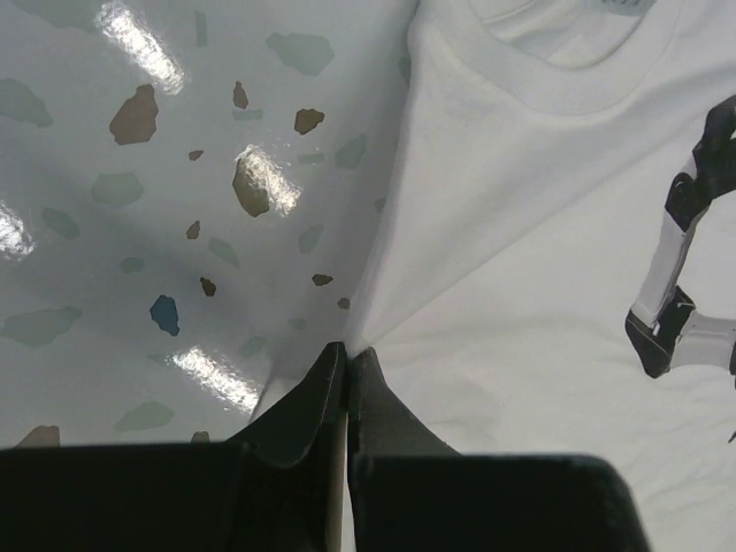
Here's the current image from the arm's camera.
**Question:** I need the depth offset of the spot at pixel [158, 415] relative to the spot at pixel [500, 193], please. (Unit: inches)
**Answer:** -2 inches

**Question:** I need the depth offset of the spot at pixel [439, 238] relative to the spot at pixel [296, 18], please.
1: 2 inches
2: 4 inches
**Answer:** 1

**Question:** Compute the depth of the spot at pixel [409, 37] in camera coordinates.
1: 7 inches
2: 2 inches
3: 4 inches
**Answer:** 1

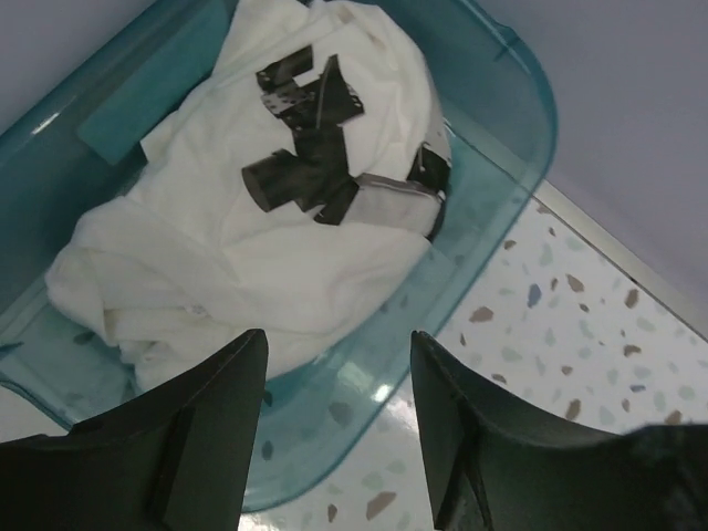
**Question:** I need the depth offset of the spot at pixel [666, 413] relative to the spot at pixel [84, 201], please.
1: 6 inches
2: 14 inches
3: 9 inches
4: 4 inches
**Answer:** 4

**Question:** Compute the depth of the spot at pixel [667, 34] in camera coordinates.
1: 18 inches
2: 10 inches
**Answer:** 2

